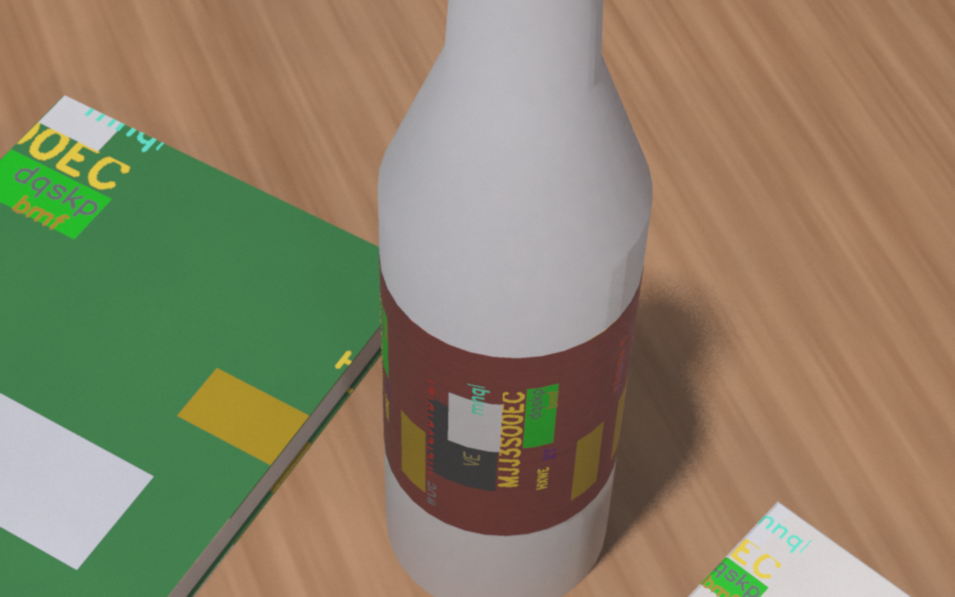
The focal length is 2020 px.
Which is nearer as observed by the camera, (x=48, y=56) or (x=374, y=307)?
(x=374, y=307)

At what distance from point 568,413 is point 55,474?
15.4 centimetres

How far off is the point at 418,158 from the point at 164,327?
6.74 inches

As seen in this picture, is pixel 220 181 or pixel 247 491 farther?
pixel 220 181

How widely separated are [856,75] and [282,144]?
0.612ft

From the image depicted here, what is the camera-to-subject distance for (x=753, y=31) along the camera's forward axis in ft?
2.183

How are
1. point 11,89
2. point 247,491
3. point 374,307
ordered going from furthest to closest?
point 11,89 → point 374,307 → point 247,491

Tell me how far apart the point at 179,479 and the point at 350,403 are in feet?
0.191

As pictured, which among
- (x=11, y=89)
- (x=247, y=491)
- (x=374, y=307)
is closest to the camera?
(x=247, y=491)

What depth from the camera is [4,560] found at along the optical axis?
1.710 ft

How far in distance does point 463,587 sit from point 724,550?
0.243 ft

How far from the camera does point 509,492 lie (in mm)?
484

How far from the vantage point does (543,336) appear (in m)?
0.435

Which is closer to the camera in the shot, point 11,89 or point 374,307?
point 374,307

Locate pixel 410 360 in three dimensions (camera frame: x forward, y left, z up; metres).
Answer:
(0.458, 0.015, -0.014)

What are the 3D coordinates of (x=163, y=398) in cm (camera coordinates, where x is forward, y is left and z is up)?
(55.3, 8.6, -2.7)

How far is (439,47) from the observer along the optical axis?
65.8cm

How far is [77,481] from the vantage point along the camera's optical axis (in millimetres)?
536

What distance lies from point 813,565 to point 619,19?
0.253 m

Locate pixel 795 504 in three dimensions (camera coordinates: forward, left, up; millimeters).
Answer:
(554, -87, -56)

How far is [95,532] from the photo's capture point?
52.7cm

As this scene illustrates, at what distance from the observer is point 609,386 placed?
469 mm

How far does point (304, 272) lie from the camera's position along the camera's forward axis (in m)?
0.581
